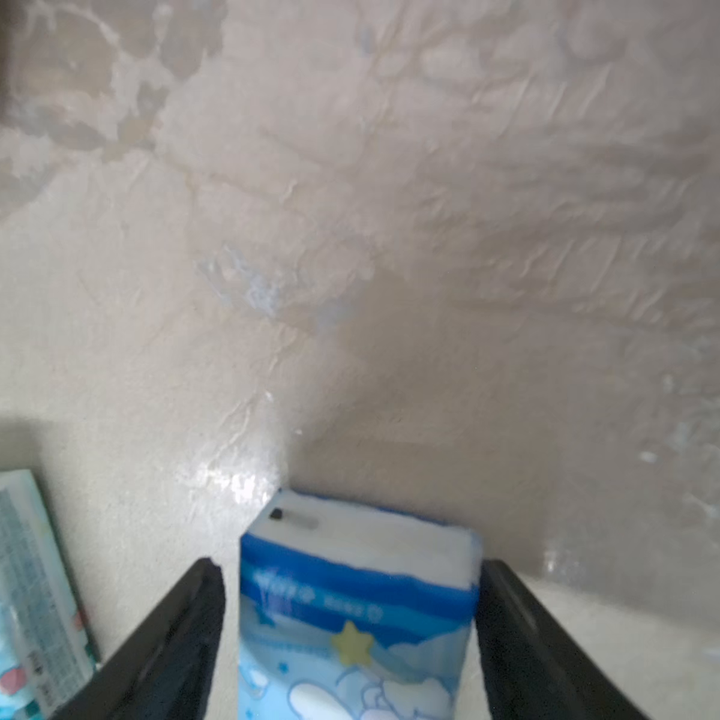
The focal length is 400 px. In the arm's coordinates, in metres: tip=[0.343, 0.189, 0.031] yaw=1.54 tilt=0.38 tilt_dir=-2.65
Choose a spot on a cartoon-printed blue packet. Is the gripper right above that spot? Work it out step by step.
Cartoon-printed blue packet: pixel (357, 581)
Going straight down, the gripper lands at: (351, 586)
Error right in the picture ≈ 0.003 m
Error up in the picture ≈ 0.008 m
Picture right, in the arm's axes = (cos(yaw), sin(yaw)) = (cos(1.54), sin(1.54)) = (0.031, 1.000)
Picture up, in the arm's axes = (-sin(yaw), cos(yaw)) = (-1.000, 0.031)
Move = error right × picture right + error up × picture up = 0.003 × (0.031, 1.000) + 0.008 × (-1.000, 0.031) = (-0.008, 0.003) m
Goal = tip + move = (0.343, 0.189) + (-0.008, 0.003) = (0.335, 0.192) m
Distance to move = √((-0.008)² + 0.003²) = 0.009 m
Lined up (within 0.02 m)? 0.009 < 0.02, so yes
